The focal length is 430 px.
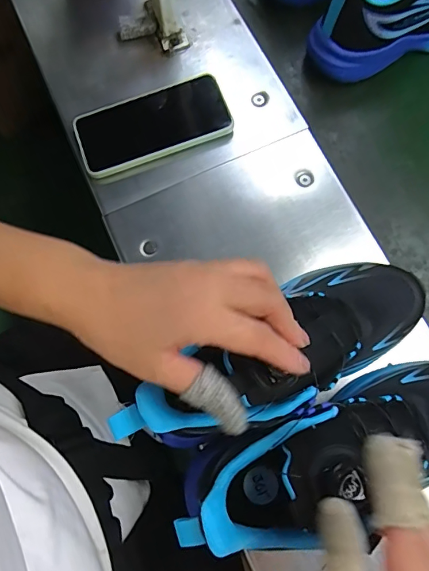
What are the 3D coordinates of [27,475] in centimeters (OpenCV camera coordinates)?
(-11.3, 11.5, 26.2)

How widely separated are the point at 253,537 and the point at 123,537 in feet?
0.356

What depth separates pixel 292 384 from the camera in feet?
0.968

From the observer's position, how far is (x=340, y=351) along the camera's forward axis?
12.62 inches

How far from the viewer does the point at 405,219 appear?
0.463 metres

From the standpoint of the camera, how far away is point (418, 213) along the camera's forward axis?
1.526 feet

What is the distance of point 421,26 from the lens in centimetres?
46.7

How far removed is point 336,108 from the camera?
0.503 meters

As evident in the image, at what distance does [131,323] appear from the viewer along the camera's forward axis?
240mm

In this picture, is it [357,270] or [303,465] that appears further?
[357,270]

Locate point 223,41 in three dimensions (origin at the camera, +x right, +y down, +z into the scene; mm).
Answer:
(10, -284, 507)

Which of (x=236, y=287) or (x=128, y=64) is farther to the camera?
(x=128, y=64)

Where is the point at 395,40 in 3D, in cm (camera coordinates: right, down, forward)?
(19.5, -26.4, 46.8)

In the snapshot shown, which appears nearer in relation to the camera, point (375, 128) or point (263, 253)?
point (263, 253)

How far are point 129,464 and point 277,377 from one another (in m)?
0.174

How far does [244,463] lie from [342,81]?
1.406 ft

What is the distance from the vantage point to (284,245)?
17.16 inches

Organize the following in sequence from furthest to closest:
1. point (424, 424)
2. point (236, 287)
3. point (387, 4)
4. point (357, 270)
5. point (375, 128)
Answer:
point (375, 128), point (387, 4), point (357, 270), point (424, 424), point (236, 287)

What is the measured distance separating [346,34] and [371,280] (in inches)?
10.67

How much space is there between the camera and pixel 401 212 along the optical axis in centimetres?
46.5

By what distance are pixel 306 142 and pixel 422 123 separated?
0.140 meters

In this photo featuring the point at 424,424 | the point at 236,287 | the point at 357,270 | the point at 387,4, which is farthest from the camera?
the point at 387,4

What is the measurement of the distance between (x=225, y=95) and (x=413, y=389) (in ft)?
1.156
